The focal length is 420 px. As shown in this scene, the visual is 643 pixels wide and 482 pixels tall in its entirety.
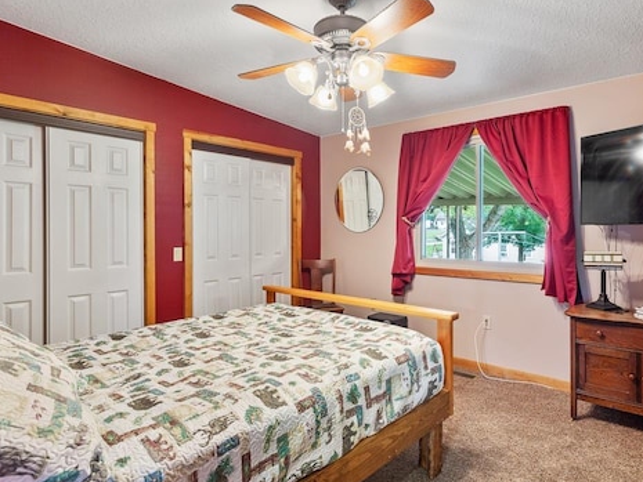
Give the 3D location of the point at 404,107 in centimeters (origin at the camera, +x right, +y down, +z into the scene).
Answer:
(76, -121, 370)

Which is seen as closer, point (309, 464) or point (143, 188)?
point (309, 464)

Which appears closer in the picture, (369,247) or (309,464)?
(309,464)

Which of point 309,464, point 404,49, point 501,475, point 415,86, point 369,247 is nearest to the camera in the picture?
point 309,464

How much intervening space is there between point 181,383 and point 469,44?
2.44 metres

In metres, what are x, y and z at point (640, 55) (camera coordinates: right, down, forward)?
(2.03, -1.17, 2.45)

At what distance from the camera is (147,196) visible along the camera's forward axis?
3.53m

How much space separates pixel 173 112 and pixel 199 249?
1183 mm

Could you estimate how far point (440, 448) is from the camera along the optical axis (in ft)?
7.08

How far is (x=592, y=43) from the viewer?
2372mm

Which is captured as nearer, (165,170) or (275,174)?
(165,170)

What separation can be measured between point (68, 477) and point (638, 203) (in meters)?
3.00

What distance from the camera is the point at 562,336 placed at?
10.2ft

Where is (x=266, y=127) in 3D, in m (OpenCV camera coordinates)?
(-0.54, -1.15, 4.33)

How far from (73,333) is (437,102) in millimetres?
3345

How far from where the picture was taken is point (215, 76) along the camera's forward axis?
3.43m

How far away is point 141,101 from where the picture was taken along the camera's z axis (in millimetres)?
3472

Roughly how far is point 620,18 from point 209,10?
2255 millimetres

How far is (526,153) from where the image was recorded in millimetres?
3206

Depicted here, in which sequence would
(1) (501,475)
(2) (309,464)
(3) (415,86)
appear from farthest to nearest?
(3) (415,86) > (1) (501,475) > (2) (309,464)

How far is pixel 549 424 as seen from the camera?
2582mm

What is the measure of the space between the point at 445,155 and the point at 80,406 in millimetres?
3270

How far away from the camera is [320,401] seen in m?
1.57
